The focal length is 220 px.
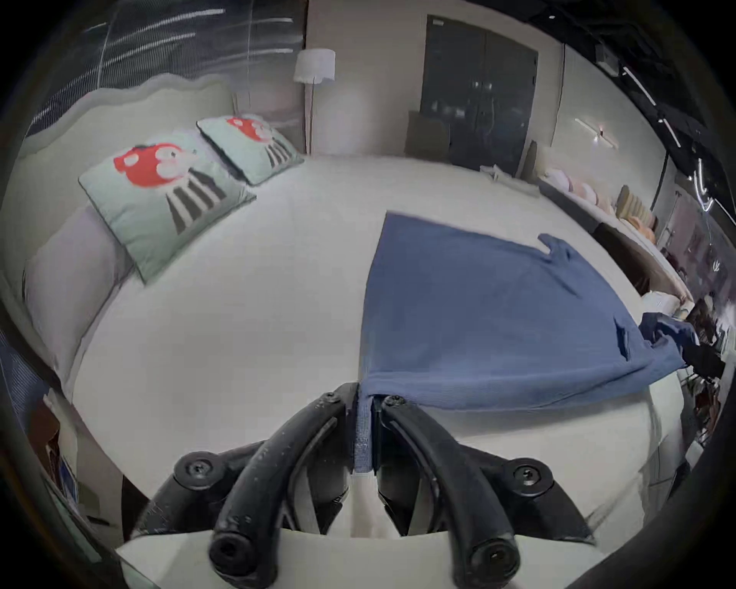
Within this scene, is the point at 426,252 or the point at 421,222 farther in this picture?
the point at 421,222

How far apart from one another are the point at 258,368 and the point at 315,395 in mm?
74

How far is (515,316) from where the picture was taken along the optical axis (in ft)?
0.89

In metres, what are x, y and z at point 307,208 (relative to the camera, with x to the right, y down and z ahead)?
(-0.153, -0.214, 0.506)

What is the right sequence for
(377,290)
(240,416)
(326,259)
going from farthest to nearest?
(326,259) > (377,290) > (240,416)

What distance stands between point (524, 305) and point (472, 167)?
9.400 feet

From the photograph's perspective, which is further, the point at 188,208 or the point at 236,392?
the point at 188,208

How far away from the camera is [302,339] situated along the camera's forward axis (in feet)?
0.81

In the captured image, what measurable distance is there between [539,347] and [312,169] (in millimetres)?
965

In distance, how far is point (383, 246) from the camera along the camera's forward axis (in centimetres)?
38.7

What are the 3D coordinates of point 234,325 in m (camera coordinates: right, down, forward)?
(-0.179, 0.042, 0.253)

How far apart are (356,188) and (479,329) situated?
0.56m

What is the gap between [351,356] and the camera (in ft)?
0.77

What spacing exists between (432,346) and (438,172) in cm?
93.4

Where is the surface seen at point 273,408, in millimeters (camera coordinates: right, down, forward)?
(-95, 115, 186)

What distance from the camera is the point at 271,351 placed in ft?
0.76

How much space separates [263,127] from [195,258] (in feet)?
2.55

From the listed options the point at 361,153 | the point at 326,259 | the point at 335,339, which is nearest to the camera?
the point at 335,339

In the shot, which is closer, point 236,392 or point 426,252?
point 236,392

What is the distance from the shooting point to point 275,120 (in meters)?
1.45

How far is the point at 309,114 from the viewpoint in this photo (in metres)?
1.96

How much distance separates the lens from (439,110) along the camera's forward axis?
186.9cm

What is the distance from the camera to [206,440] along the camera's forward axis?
0.488 ft
